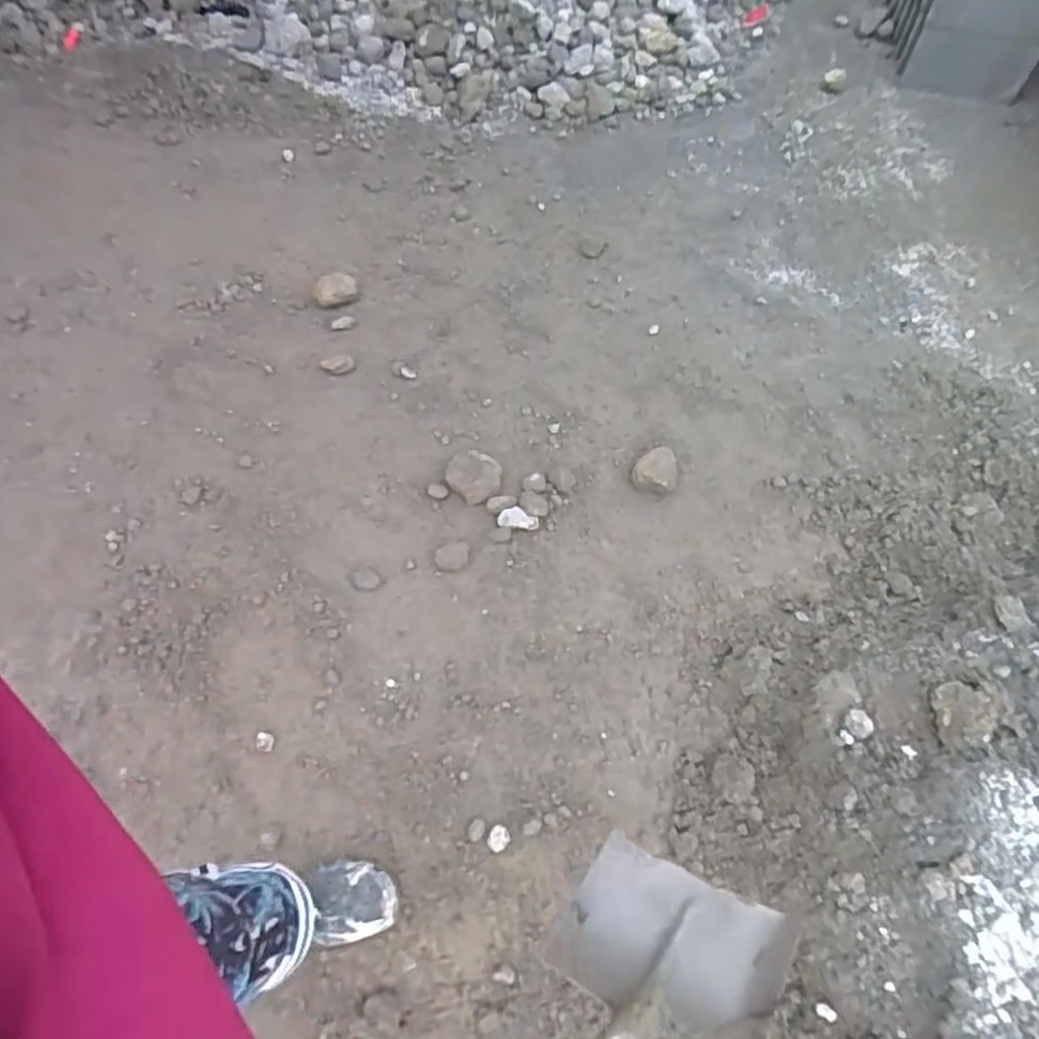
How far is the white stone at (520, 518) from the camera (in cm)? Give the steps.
Edge pixels: (496, 518), (539, 522)
Physical size: about 8.9 cm
Apparent size = sqrt((539 - 496)^2 + (522 - 518)^2) = 43 px
Focal length: about 720 px
Distance = focal length * physical size / apparent size = 720 * 8.9 / 43 = 149.0 cm
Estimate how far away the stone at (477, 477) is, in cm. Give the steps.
Edge pixels: (444, 477), (502, 477)
Physical size: about 12.4 cm
Apparent size = 502 - 444 = 58 px
Distance = focal length * physical size / apparent size = 720 * 12.4 / 58 = 153.9 cm
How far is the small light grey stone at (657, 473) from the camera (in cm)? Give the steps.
Edge pixels: (660, 445), (660, 494)
Physical size: about 10.7 cm
Apparent size = 494 - 445 = 49 px
Distance = focal length * physical size / apparent size = 720 * 10.7 / 49 = 157.2 cm
